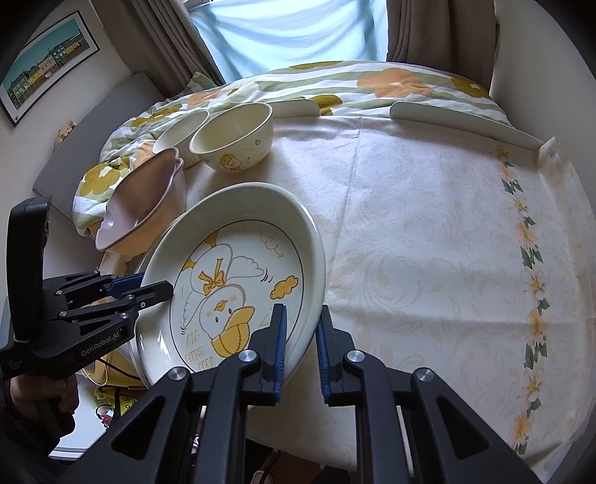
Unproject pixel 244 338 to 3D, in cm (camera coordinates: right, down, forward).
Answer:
(-3.3, 5.0, 12.4)

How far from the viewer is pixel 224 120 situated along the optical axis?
0.259 m

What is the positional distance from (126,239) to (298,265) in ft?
0.596

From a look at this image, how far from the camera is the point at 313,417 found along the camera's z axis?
0.438ft

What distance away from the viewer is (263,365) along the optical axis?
0.072 m

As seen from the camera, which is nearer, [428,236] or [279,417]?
[279,417]

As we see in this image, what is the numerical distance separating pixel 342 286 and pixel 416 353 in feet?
0.260

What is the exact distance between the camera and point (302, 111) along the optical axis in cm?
27.8

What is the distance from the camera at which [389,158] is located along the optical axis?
0.223 m

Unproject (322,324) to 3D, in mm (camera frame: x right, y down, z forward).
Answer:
(9, 30, 91)

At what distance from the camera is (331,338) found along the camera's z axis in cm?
8.3

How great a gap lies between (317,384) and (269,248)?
0.102 meters

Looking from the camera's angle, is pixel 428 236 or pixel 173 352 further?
pixel 428 236

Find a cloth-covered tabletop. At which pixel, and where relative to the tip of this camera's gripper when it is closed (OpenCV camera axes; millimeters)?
[428,230], offset (113, -57, 49)

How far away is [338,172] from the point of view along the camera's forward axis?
228mm

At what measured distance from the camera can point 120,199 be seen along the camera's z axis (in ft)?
0.800

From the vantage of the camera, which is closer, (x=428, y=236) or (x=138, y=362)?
(x=138, y=362)

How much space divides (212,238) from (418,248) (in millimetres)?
168
